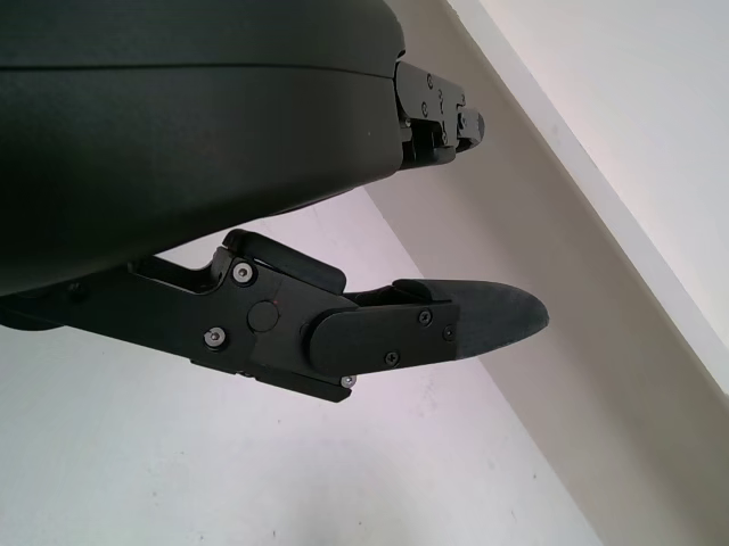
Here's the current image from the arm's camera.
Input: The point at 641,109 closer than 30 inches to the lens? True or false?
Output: true
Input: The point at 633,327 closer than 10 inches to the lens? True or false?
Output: false
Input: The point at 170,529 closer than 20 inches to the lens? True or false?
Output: true
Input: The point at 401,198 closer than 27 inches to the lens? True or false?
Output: true
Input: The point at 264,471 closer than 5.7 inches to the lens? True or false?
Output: false
